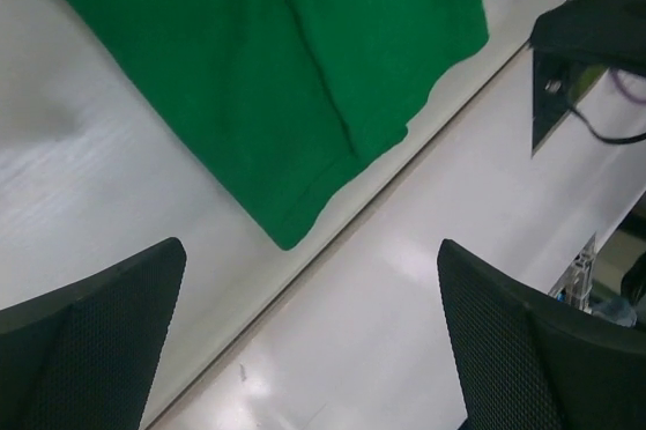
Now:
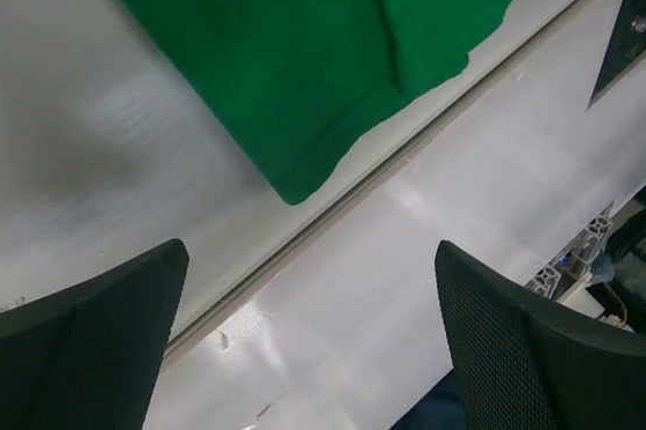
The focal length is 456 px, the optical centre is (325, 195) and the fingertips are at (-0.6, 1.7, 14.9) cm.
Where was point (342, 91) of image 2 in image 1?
[313, 162]
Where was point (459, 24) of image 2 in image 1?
[392, 107]
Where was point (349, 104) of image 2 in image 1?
[321, 170]
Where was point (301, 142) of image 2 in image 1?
[287, 201]
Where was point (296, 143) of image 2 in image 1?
[283, 202]
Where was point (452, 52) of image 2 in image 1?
[391, 127]
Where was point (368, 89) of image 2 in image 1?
[333, 158]
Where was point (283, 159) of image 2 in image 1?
[277, 214]
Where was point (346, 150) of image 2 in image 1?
[324, 205]
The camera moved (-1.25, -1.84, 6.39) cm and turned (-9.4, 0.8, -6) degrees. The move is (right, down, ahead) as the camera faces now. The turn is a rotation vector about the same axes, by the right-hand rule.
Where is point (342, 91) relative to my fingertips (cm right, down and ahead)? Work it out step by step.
Same point in image 1: (313, 162)
Lens distortion: small
Without the rotation = (313, 162) rotated by (9.4, -0.8, 6) degrees = (314, 84)
Shift in x = 314 − 342 = -28 px
Pixels from centre = 314 − 325 = -11 px
Depth = (focal length × move right − pixels from centre × move ahead) / shift = (456 × (-1.25) − (-11) × 6.39) / (-28) = (-570 − (-70.29)) / (-28) = -499.71 / (-28) = 17.8 cm
Right of the camera = (x − centre x) × depth / focal length = (342 − 325) × 17.8 / 456 = 0.7 cm
Down from the camera = (y − centre y) × depth / focal length = (91 − 195) × 17.8 / 456 = -4.1 cm
Offset = (right, down, depth) − fingertips = (0.7, -4.1, 17.8) − (-0.6, 1.7, 14.9) = (1.3, -5.8, 2.9) cm
Between the fingers? no
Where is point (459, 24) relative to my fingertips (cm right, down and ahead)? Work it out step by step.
Same point in image 1: (392, 107)
Lens distortion: small
Without the rotation = (392, 107) rotated by (9.4, -0.8, 6) degrees = (402, 34)
Shift in x = 402 − 459 = -57 px
Pixels from centre = 402 − 325 = 77 px
Depth = (focal length × move right − pixels from centre × move ahead) / shift = (456 × (-1.25) − 77 × 6.39) / (-57) = (-570 − 492.03) / (-57) = -1062.03 / (-57) = 18.6 cm
Right of the camera = (x − centre x) × depth / focal length = (459 − 325) × 18.6 / 456 = 5.5 cm
Down from the camera = (y − centre y) × depth / focal length = (24 − 195) × 18.6 / 456 = -7.0 cm
Offset = (right, down, depth) − fingertips = (5.5, -7.0, 18.6) − (-0.6, 1.7, 14.9) = (6.1, -8.7, 3.7) cm
Between the fingers? no
